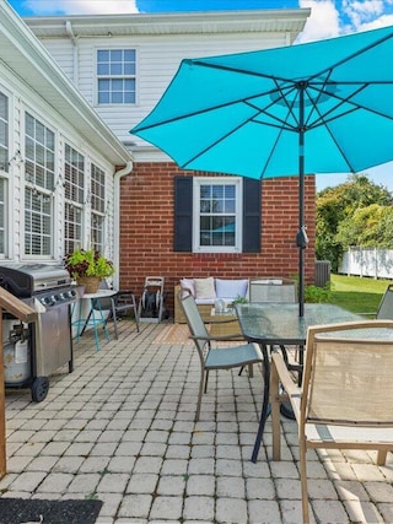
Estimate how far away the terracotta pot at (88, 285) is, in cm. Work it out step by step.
Edge pixels: (75, 281), (101, 281)
Real span ≈ 34.7 cm
Span in the image = 101 − 75 = 26 px
Focal length ≈ 380 px
Depth = focal length × real span / span in the image = 380 × 34.7 / 26 = 507.2 cm
